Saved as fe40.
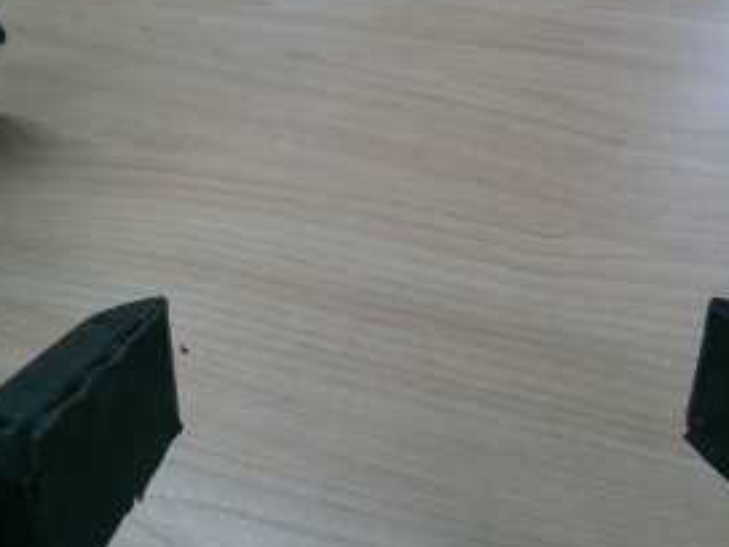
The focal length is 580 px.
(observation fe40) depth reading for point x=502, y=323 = 6.9 inches
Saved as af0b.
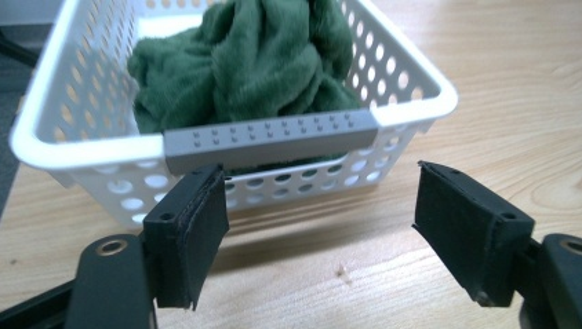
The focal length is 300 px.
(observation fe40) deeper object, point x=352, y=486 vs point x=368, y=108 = point x=368, y=108
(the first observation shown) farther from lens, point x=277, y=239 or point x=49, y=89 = point x=49, y=89
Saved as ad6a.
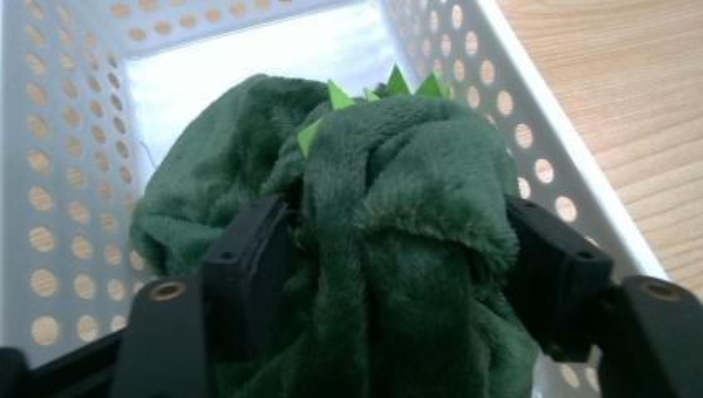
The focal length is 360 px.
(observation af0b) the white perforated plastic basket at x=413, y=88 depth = 6.1 inches
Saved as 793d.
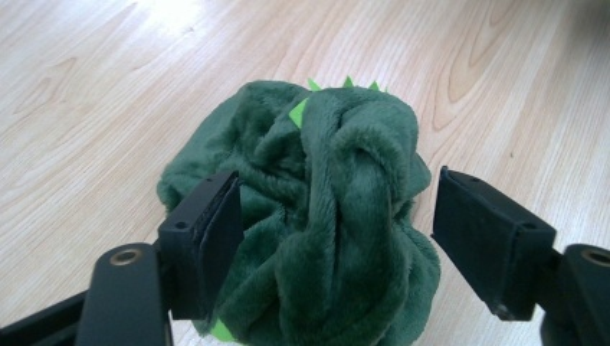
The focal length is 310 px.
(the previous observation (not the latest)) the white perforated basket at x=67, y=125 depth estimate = 5.5 inches
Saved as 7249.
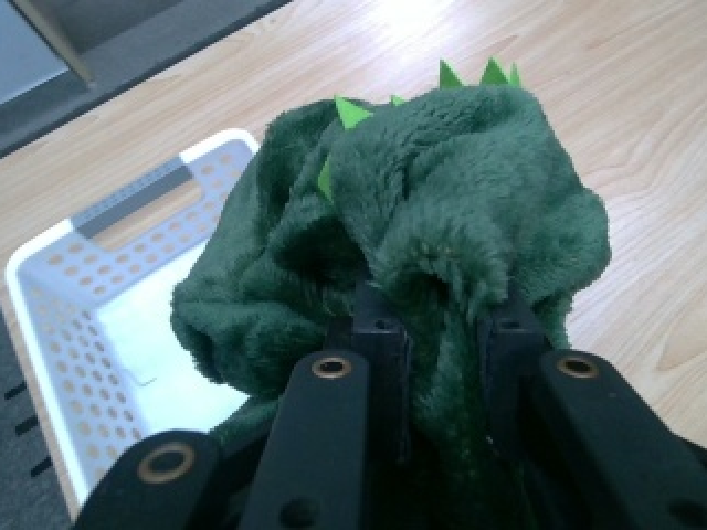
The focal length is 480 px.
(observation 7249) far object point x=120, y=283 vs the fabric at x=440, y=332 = point x=120, y=283
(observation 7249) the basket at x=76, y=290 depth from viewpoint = 13.4 inches
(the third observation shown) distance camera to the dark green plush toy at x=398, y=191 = 3.0 inches
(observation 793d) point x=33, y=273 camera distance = 7.4 inches
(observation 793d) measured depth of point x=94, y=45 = 10.0 inches
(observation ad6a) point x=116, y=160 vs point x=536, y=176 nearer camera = point x=536, y=176
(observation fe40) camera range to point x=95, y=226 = 8.3 inches
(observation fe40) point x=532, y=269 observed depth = 7.5 inches
